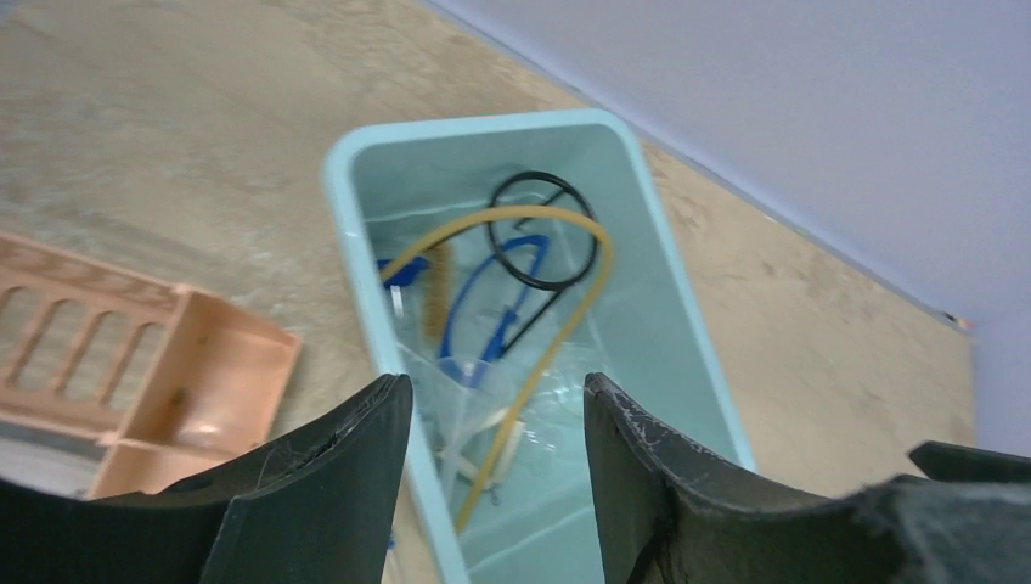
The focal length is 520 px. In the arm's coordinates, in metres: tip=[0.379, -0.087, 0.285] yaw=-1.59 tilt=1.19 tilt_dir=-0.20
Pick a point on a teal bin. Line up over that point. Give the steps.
Teal bin: pixel (417, 173)
Going straight down, the gripper lands at: (356, 435)
Offset right in the picture ≈ 0.006 m
Offset up in the picture ≈ 0.157 m
Picture right, in the arm's axes = (cos(yaw), sin(yaw)) = (cos(-1.59), sin(-1.59)) = (-0.019, -1.000)
Picture up, in the arm's axes = (-sin(yaw), cos(yaw)) = (1.000, -0.019)
Move = offset right × picture right + offset up × picture up = 0.006 × (-0.019, -1.000) + 0.157 × (1.000, -0.019) = (0.157, -0.009) m
Target = tip + move = (0.379, -0.087) + (0.157, -0.009) = (0.536, -0.096) m
Distance to move = √(0.157² + (-0.009)²) = 0.157 m
Lined up before moving (within 0.02 m)? 0.157 ≥ 0.02, so no
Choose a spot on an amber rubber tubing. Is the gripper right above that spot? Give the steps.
Amber rubber tubing: pixel (517, 212)
Going straight down, the gripper lands at: (356, 435)
Offset right in the picture ≈ 0.062 m
Offset up in the picture ≈ 0.125 m
Picture right, in the arm's axes = (cos(yaw), sin(yaw)) = (cos(-1.59), sin(-1.59)) = (-0.019, -1.000)
Picture up, in the arm's axes = (-sin(yaw), cos(yaw)) = (1.000, -0.019)
Move = offset right × picture right + offset up × picture up = 0.062 × (-0.019, -1.000) + 0.125 × (1.000, -0.019) = (0.124, -0.064) m
Target = tip + move = (0.379, -0.087) + (0.124, -0.064) = (0.503, -0.151) m
Distance to move = √(0.124² + (-0.064)²) = 0.140 m
Lined up (within 0.02 m)? 0.140 ≥ 0.02, so no
